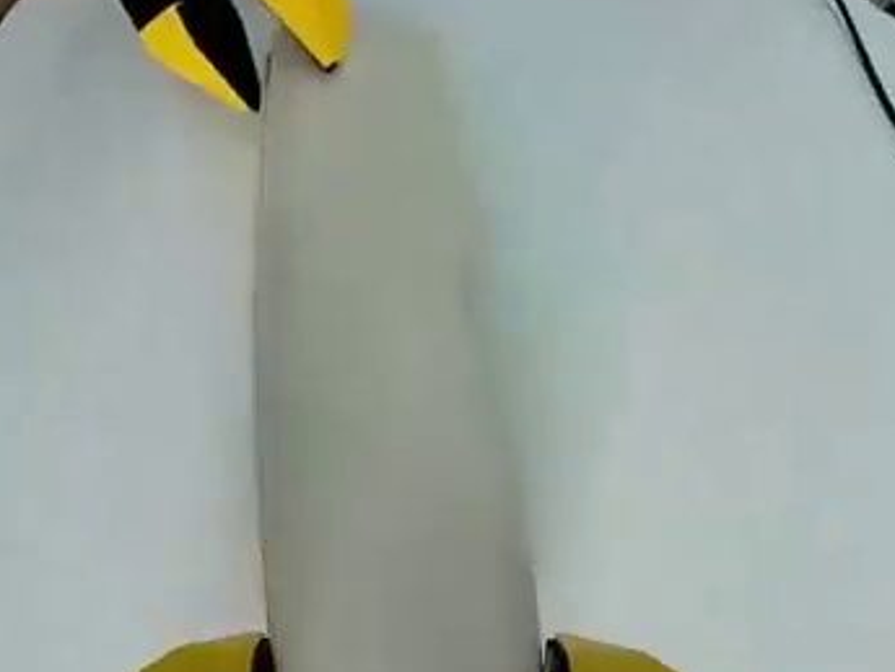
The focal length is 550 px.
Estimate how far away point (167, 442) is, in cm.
14.4
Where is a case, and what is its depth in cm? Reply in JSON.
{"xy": [398, 390], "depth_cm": 12.1}
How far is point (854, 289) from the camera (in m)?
0.163
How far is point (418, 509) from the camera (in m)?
0.114
